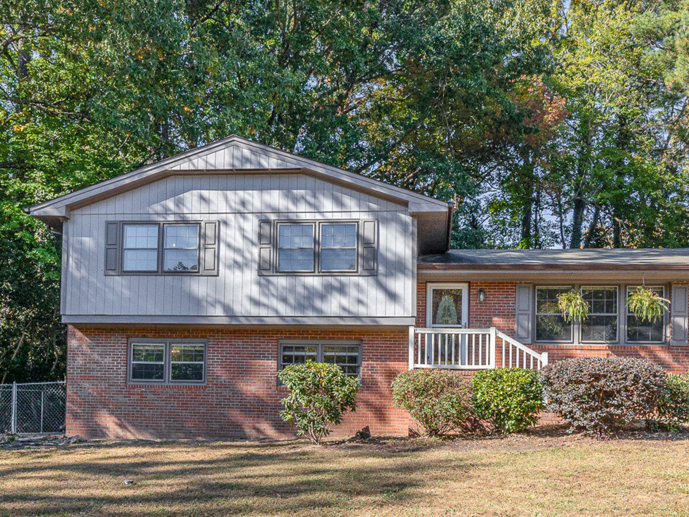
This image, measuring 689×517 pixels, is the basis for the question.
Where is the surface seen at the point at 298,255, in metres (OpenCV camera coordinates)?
(-0.93, -0.03, 15.05)

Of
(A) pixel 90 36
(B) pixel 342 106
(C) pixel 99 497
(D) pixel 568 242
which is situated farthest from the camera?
(D) pixel 568 242

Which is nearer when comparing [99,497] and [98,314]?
[99,497]

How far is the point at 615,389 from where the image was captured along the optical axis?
453 inches

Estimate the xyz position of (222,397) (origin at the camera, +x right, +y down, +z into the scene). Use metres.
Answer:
(-2.55, 2.94, 15.20)

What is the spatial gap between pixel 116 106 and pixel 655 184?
62.7 ft

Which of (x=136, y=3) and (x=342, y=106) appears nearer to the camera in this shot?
(x=136, y=3)

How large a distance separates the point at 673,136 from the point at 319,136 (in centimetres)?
1380

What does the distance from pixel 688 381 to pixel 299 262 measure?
760cm

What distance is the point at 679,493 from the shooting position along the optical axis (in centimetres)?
810

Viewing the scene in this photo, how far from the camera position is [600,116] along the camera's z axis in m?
28.3

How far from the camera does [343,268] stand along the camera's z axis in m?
14.9

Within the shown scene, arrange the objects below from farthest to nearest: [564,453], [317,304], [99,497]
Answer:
[317,304], [564,453], [99,497]

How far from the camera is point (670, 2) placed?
29.5 metres

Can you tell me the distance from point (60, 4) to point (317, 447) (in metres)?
12.6

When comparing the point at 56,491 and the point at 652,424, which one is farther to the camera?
the point at 652,424

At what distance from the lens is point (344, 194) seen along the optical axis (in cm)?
1516

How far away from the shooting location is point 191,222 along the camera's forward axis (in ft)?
50.4

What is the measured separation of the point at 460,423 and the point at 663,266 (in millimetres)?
5576

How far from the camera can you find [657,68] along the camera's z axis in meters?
26.9

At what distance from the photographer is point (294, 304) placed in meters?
14.9

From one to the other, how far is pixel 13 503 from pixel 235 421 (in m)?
6.90

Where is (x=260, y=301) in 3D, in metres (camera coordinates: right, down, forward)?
(-1.70, 0.90, 15.00)
